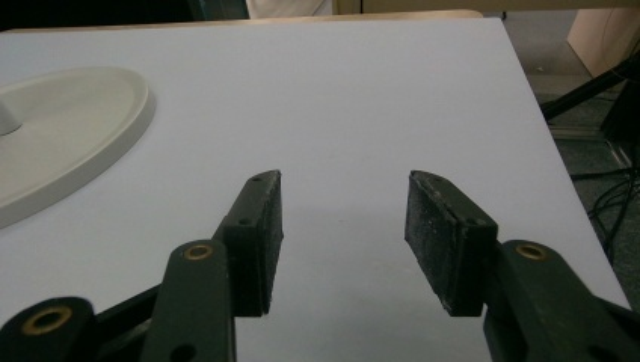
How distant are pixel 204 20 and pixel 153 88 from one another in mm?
1476

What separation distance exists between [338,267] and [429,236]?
6.5cm

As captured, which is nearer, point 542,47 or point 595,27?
point 595,27

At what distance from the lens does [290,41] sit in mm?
340

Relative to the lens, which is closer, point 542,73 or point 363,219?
point 363,219

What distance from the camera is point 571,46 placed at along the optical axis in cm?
169.0

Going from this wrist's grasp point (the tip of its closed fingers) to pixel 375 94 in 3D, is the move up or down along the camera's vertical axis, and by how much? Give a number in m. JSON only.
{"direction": "up", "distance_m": 0.071}

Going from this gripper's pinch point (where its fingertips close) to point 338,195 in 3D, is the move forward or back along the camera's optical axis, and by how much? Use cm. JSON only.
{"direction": "forward", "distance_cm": 6.2}

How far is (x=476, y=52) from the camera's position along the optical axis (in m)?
0.274

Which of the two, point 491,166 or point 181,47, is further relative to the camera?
point 181,47

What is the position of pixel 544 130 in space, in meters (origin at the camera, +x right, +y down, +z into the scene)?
(0.133, -0.030, 0.193)

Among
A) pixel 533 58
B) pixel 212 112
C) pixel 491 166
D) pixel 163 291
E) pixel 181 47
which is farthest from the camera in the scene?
pixel 533 58

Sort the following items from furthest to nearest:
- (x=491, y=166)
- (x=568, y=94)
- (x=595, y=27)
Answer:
(x=595, y=27)
(x=568, y=94)
(x=491, y=166)

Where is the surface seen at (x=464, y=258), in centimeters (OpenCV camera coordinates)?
(3.2, 1.7, 7.3)

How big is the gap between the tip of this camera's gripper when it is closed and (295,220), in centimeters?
5.8

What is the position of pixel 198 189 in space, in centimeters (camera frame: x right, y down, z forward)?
(-7.0, 0.5, 19.0)

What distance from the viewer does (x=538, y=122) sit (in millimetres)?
198

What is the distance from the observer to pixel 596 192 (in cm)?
101.8

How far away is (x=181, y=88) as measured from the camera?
29.1 centimetres

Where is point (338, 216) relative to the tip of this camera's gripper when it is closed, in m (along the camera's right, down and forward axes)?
(0.001, 0.011, 0.052)

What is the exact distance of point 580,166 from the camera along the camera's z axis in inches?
43.26

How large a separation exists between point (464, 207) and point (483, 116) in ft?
0.511

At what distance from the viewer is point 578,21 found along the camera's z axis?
1625 mm

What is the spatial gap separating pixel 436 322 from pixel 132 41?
0.454 meters

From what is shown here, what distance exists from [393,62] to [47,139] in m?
0.268

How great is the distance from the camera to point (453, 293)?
0.249ft
